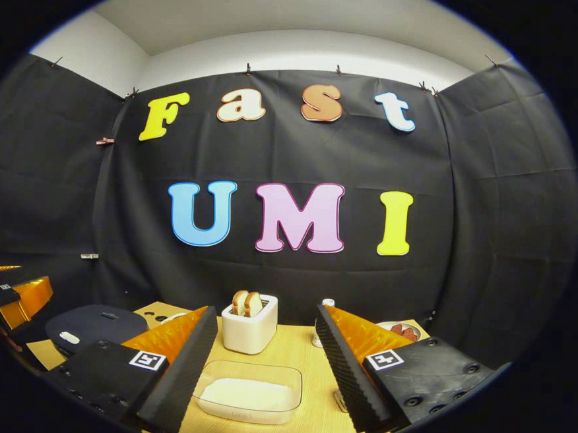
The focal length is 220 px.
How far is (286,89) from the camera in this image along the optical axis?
88.9cm

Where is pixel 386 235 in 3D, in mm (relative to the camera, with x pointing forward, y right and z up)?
(832, 419, -93)

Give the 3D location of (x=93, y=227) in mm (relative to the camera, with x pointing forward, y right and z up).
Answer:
(702, -960, -65)

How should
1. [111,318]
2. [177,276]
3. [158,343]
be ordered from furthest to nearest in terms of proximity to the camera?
[177,276]
[111,318]
[158,343]

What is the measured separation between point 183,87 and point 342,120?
0.921 metres

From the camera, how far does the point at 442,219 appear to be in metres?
0.827

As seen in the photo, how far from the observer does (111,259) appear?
2.471ft

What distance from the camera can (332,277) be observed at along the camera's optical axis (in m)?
0.824

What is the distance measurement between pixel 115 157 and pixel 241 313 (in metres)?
1.060

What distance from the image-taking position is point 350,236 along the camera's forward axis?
0.834 meters

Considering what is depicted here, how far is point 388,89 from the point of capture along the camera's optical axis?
0.891m

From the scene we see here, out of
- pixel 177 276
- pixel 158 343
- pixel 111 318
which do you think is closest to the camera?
pixel 158 343

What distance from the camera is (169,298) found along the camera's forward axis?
2.643 ft

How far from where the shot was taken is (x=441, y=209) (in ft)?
2.728

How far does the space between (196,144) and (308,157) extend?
52.2 centimetres

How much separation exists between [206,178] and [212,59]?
98.7 cm

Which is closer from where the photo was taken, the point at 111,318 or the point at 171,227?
the point at 111,318

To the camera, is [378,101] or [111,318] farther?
[378,101]

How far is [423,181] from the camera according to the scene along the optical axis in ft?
2.769

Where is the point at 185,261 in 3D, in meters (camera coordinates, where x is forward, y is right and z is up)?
(0.826, -0.450, -0.231)

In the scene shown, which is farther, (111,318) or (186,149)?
(186,149)

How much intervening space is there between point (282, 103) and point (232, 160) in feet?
1.348

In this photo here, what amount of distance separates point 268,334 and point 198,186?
0.728 metres
